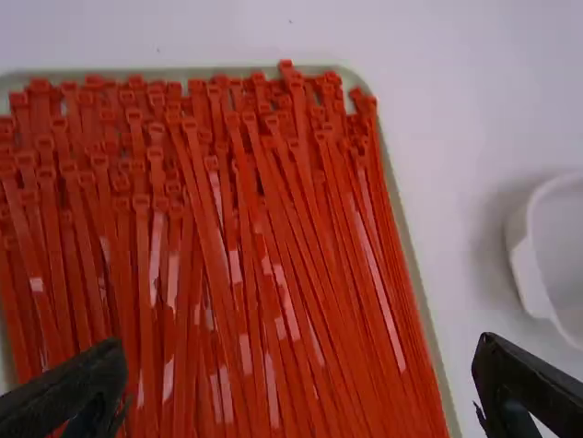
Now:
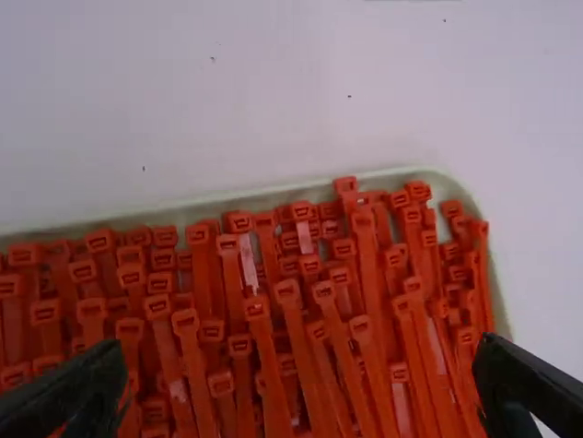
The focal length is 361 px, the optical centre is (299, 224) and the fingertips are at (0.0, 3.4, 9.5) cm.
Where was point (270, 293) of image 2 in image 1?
[240, 121]
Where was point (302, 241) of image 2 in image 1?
[259, 96]
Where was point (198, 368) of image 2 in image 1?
[198, 151]
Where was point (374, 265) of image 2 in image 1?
[303, 111]
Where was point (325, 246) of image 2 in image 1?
[273, 103]
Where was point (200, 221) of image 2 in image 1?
[196, 79]
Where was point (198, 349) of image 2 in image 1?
[197, 142]
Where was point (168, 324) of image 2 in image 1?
[179, 127]
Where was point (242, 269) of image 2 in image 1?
[222, 107]
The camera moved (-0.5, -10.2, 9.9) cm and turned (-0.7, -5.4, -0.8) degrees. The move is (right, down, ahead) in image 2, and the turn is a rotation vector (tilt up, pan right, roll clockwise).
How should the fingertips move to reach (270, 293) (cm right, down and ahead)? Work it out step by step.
Same point in image 1: (240, 121)
Lens distortion: small
Corrected for the turn = (240, 121) rotated by (0.7, 5.4, 0.8) degrees = (276, 117)
Parallax in y = 117 - 293 = -176 px
Pixels from centre = 117 - 224 = -107 px
Depth = (focal length × move down - pixels from centre × move ahead) / parallax = (361 × (-10.2) - (-107) × 9.9) / (-176) = (-3682.2 - (-1059.3)) / (-176) = -2622.9 / (-176) = 14.9 cm
Right of the camera = (x - centre x) × depth / focal length = (270 - 299) × 14.9 / 361 = -1.2 cm
Down from the camera = (y - centre y) × depth / focal length = (293 - 224) × 14.9 / 361 = 2.8 cm
From the fingertips = (right, down, depth) - fingertips = (-1.2, 2.8, 14.9) - (0.0, 3.4, 9.5) = (-1.2, -0.6, 5.4) cm
Between the fingers? no
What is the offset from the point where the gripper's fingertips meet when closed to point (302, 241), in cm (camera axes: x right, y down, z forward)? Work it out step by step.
Same point in image 1: (259, 96)
Lens distortion: small
Corrected for the turn = (259, 96) rotated by (0.7, 5.4, 0.8) degrees = (295, 91)
Parallax in y = 91 - 241 = -150 px
Pixels from centre = 91 - 224 = -133 px
Depth = (focal length × move down - pixels from centre × move ahead) / parallax = (361 × (-10.2) - (-133) × 9.9) / (-150) = (-3682.2 - (-1316.7)) / (-150) = -2365.5 / (-150) = 15.8 cm
Right of the camera = (x - centre x) × depth / focal length = (302 - 299) × 15.8 / 361 = 0.1 cm
Down from the camera = (y - centre y) × depth / focal length = (241 - 224) × 15.8 / 361 = 0.7 cm
From the fingertips = (right, down, depth) - fingertips = (0.1, 0.7, 15.8) - (0.0, 3.4, 9.5) = (0.1, -2.7, 6.3) cm
Between the fingers? no
